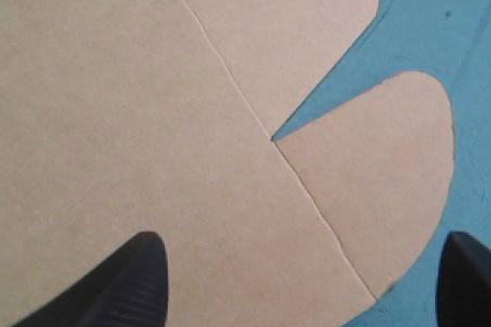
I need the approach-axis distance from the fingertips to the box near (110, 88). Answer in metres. 0.18 m.
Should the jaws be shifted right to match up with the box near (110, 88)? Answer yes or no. No.
